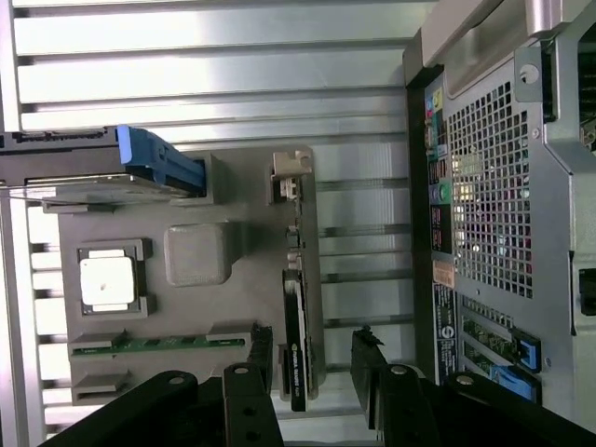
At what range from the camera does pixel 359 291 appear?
12.61 inches

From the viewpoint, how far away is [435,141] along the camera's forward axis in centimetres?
27.9

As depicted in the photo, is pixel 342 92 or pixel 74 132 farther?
pixel 342 92

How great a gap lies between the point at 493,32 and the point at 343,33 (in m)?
0.15

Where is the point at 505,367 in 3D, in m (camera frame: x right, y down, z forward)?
(0.113, 0.076, 0.198)

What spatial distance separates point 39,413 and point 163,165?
285 mm

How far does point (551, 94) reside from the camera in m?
0.16

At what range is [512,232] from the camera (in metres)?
0.19

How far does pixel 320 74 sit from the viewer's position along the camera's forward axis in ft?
1.02

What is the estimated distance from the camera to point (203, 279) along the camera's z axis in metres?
0.17

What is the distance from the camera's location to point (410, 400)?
8.8 centimetres

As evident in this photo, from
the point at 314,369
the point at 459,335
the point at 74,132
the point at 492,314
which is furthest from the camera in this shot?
the point at 459,335

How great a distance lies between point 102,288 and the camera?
0.29 meters

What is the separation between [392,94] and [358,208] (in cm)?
10.1

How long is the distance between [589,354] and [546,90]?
0.12 meters

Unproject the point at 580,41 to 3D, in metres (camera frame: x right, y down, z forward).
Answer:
(0.218, -0.143, 0.279)

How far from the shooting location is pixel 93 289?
0.29 metres

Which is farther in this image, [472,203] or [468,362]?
[468,362]

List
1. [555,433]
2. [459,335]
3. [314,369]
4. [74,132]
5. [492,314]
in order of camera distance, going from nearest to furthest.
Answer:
[555,433]
[74,132]
[492,314]
[314,369]
[459,335]

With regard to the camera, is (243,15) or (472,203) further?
(243,15)

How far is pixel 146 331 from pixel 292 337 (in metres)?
0.15

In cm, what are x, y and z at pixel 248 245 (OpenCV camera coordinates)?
(-4.1, 1.5, 31.0)

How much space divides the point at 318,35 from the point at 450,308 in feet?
0.83
